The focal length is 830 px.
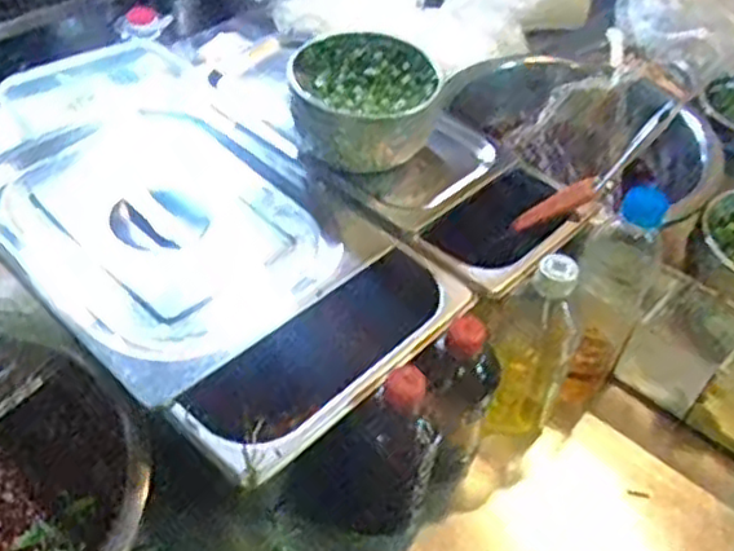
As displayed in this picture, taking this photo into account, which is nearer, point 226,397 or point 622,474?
point 226,397

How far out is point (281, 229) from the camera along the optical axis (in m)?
0.713

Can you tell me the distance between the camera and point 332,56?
0.790 m

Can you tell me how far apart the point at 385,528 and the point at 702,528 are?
0.281 m

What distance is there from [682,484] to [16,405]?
1.875 feet

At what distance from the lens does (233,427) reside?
685mm

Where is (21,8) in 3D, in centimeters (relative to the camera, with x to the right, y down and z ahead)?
(-86.7, -66.8, 203.0)

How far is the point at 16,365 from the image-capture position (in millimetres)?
641

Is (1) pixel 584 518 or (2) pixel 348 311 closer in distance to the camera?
(2) pixel 348 311

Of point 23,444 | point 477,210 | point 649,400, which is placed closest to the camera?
point 23,444

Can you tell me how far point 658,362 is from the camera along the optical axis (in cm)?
77.7

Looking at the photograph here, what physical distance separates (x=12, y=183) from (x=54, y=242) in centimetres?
7.3

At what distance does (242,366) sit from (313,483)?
0.109 m

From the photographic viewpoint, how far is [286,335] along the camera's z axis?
656 mm

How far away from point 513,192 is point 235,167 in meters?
0.277

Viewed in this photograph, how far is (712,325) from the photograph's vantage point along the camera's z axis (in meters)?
0.817

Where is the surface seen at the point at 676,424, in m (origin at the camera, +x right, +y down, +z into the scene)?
(0.282, 0.138, 0.789)

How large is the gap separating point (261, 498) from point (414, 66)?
41.8 centimetres

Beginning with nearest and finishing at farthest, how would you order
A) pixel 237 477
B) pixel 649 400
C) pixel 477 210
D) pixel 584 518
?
pixel 237 477, pixel 584 518, pixel 649 400, pixel 477 210

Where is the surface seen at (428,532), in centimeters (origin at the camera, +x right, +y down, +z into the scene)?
(4.9, 20.9, 67.7)

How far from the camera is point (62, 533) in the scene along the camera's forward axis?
58.1 cm

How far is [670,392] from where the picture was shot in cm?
78.3

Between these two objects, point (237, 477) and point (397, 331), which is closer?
point (237, 477)
